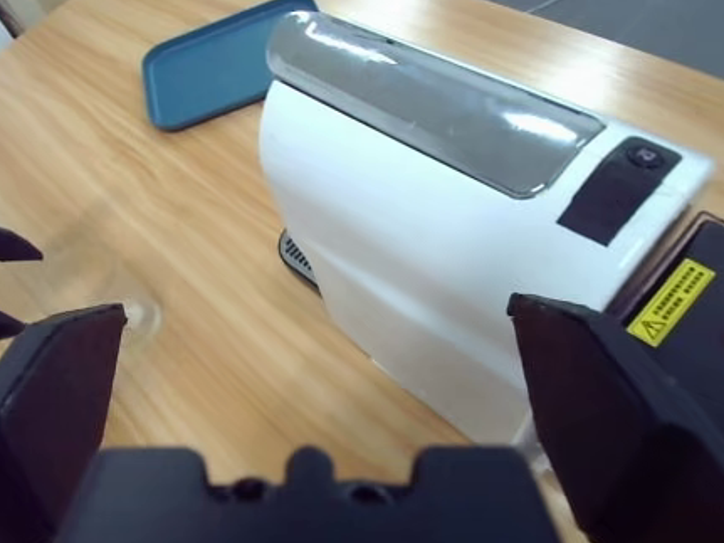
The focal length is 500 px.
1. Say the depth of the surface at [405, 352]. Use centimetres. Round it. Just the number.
33
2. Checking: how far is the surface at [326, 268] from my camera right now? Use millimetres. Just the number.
319
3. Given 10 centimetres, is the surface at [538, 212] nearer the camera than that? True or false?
false
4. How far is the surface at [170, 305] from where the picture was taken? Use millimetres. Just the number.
461
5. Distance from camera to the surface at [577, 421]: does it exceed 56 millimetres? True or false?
true
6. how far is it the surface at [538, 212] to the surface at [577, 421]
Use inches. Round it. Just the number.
5
